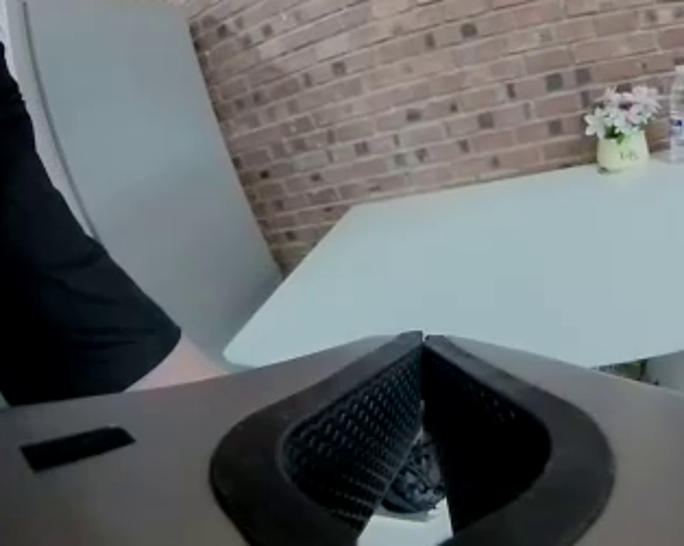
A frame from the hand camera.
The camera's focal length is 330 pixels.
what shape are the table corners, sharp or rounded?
Slightly rounded
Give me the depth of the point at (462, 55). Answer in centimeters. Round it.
63 centimeters
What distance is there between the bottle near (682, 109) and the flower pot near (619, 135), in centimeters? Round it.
16 centimeters
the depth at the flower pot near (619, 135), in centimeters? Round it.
50 centimeters
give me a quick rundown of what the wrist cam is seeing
The gripper's black textured jaws are at the bottom, with a white table behind them against a brick wall. Flowers in a pale yellow pot and a clear bottle sit at the right end of the table. On the left there's a person's arm in a black sleeve in front of a plain grey panel.
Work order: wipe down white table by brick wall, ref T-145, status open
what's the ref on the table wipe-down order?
The ref is T-145.
